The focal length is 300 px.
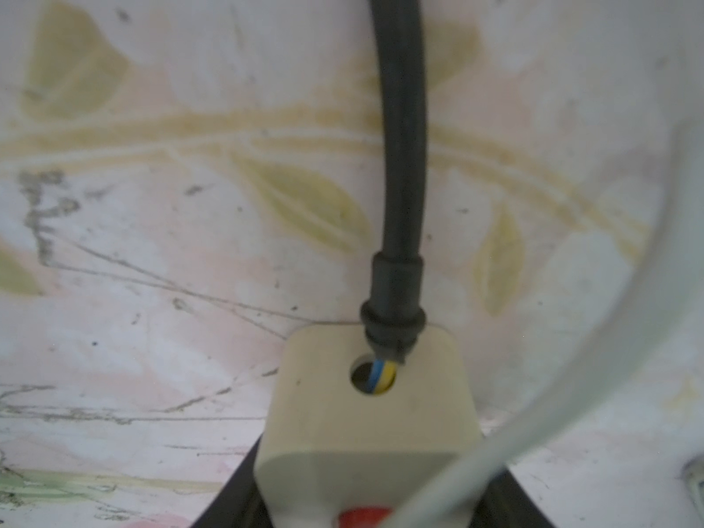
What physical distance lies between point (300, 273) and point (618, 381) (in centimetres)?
8.4

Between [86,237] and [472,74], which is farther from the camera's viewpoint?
[86,237]

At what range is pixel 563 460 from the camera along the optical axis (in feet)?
0.308

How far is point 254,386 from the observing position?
0.288ft

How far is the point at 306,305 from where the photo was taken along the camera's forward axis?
0.229 ft

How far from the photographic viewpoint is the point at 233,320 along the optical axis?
0.245 ft

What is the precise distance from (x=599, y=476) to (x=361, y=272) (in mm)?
111

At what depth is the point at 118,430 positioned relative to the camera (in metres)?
0.110

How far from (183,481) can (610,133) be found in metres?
0.175

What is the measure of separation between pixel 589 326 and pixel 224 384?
0.096 m

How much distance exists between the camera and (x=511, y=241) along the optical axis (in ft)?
0.183

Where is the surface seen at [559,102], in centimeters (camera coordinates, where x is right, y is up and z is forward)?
(3.2, 2.3, 4.3)

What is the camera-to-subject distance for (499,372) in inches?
2.94

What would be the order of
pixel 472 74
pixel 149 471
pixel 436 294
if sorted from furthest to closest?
pixel 149 471, pixel 436 294, pixel 472 74

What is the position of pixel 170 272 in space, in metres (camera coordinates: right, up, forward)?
(-0.040, -0.002, 0.069)

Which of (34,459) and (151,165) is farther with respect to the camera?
(34,459)

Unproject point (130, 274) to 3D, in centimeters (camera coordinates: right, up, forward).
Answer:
(-5.0, -0.2, 7.0)

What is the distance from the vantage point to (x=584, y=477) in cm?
9.8

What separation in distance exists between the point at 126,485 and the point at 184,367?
96 mm

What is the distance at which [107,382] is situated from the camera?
94 millimetres

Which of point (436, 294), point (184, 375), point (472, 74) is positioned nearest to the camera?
point (472, 74)

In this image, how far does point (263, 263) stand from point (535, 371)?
0.071 meters

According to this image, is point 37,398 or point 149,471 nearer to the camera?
point 37,398
